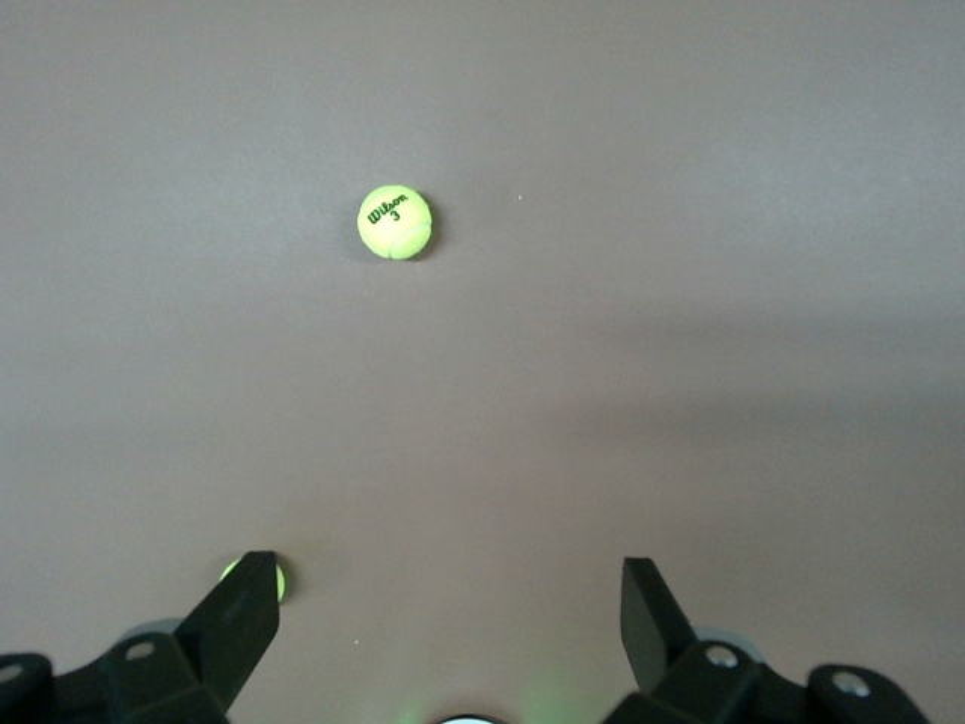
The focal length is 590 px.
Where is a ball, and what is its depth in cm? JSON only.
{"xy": [394, 214], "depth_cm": 52.4}
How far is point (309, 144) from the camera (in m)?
0.573
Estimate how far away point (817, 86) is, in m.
0.553
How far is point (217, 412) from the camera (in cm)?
62.5
